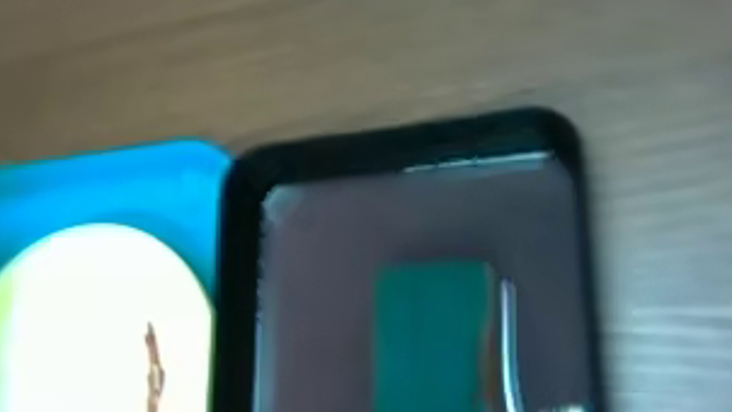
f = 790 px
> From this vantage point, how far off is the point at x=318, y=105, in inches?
Close to 18.2 inches.
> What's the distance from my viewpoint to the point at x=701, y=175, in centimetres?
Approximately 38.1 centimetres.
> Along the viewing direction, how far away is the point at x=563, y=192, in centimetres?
39.4 centimetres.
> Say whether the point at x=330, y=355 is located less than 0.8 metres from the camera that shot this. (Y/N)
Y
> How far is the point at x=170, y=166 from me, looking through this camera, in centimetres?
Depth: 47.2 centimetres.
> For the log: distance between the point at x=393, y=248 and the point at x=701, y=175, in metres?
0.152 metres or so.
